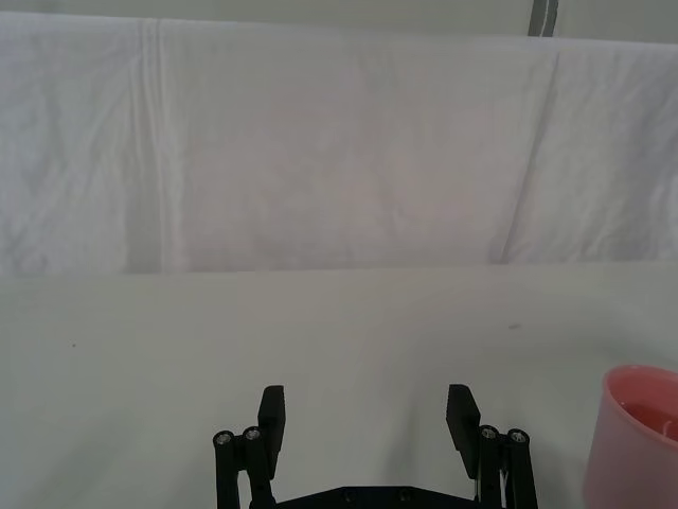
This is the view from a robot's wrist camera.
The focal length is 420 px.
1. What's the front-to-back distance from the spot at pixel (15, 322) to the spot at pixel (112, 138), relative to the camera (centimeters)? Number only.
6.9
2. what is distance of the spot at pixel (586, 348) to the camera
(Unit: centimeters) Number only.
44.0
3. For this image, determine the depth of the spot at pixel (663, 104). (Unit: centimeters) Number only.
58.8
4. Which is farther from the spot the photo was taken from, the spot at pixel (352, 191) or the spot at pixel (185, 406)?
spot at pixel (352, 191)
5. Need depth of the spot at pixel (271, 421) from the camera. (Unit: centimeters) Number only.
16.4
6. Measure how far the spot at pixel (15, 322) and the spot at pixel (586, 348) are from each other. (Unit: centimeters) Number only.
61.0
7. Not the pixel distance, the real one: how far is the spot at pixel (352, 191) from the spot at pixel (112, 138) (centimeters)? Number only.
31.1
